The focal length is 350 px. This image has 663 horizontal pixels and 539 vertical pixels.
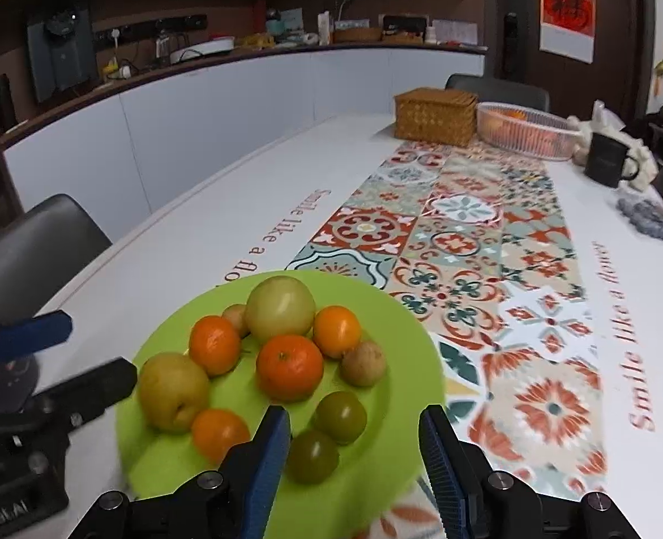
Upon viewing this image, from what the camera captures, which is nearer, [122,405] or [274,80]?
[122,405]

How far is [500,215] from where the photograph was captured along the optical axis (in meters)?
0.41

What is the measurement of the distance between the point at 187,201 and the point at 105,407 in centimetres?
47.2

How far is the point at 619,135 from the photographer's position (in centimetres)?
55.6

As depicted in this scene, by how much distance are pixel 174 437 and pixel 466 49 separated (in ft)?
6.09

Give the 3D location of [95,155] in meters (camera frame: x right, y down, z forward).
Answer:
(-0.673, -0.351, 0.798)

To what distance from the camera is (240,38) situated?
1700 millimetres

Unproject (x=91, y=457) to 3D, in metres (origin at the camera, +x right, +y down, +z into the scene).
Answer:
(-0.180, 0.127, 0.183)

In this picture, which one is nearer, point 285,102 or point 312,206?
point 312,206

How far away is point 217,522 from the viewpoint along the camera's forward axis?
0.06 m

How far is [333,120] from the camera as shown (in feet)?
3.01

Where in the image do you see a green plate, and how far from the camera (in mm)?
(394,474), 153 mm

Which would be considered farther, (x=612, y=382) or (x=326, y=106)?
(x=326, y=106)

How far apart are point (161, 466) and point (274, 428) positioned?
125 mm

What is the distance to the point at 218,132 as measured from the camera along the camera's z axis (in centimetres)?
123.6

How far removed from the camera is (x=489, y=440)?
7.03 inches

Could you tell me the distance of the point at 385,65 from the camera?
1558 mm

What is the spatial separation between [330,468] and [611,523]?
0.14 metres
